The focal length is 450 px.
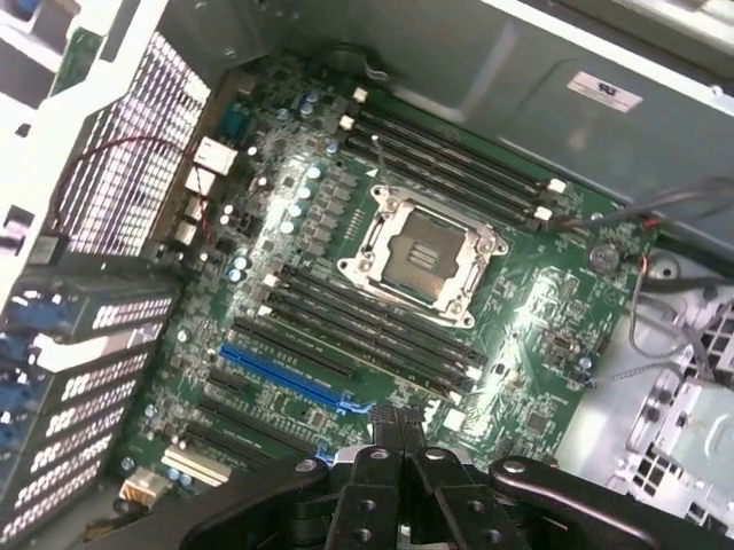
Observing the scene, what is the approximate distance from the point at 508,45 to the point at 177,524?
0.218 metres

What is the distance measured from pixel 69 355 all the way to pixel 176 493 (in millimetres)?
156

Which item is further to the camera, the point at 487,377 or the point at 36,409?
the point at 487,377

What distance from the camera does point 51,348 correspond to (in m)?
0.210

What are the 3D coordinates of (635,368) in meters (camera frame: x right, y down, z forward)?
(0.198, 0.064, 0.328)

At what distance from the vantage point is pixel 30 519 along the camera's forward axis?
0.811 feet

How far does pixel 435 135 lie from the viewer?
309mm

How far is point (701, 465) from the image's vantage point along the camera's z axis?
23.8 centimetres

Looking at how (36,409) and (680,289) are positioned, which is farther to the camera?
(680,289)

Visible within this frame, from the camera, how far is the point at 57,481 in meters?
0.259

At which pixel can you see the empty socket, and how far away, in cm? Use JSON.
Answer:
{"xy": [421, 261], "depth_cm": 31.4}

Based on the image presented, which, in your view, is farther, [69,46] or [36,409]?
[69,46]

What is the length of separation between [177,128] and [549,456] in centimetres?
32.6

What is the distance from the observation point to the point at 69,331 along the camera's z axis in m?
0.209

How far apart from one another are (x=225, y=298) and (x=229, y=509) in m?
0.247

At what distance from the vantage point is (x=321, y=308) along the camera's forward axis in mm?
316

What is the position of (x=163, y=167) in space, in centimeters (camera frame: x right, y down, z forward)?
(-11.8, -6.6, 26.3)

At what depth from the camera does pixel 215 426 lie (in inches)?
12.58
